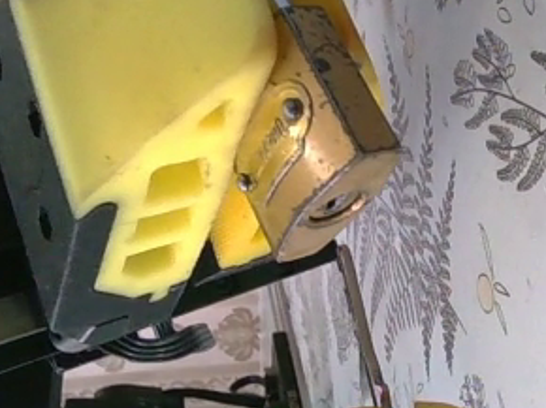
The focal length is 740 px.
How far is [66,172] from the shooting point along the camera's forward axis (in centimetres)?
10.8

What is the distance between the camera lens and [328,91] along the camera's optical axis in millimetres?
96

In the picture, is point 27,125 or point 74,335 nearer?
point 27,125

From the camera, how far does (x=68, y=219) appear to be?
0.112m

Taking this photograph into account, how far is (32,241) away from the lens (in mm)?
131

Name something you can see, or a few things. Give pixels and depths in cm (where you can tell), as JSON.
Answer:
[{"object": "blocky brass padlock", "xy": [321, 138], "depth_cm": 9.8}, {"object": "thin dark metal key", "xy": [362, 339]}]

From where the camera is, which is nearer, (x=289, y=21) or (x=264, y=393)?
(x=289, y=21)

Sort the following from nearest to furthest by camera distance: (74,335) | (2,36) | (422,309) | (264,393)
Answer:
(2,36) → (74,335) → (422,309) → (264,393)

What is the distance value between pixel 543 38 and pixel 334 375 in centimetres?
25.3

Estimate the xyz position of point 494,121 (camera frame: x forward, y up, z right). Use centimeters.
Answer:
(13.2, 1.5, 4.1)

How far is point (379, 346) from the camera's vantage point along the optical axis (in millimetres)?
241

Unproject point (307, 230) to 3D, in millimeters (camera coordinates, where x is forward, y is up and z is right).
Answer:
(109, -4, 5)

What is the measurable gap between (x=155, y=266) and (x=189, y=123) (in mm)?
38

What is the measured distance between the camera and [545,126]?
11.2cm

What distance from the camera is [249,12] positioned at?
0.330 feet

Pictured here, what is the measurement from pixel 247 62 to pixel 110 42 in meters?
0.020

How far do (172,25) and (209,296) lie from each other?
0.079 meters

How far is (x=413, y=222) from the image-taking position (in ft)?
0.631
